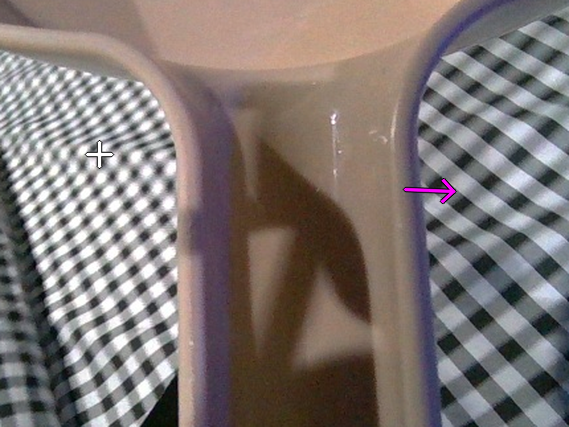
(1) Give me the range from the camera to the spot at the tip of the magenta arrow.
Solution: approx. 33.6 cm
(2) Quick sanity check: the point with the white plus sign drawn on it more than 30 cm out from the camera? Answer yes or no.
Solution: yes
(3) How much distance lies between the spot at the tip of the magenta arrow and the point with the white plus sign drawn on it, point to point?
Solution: approx. 32.2 cm
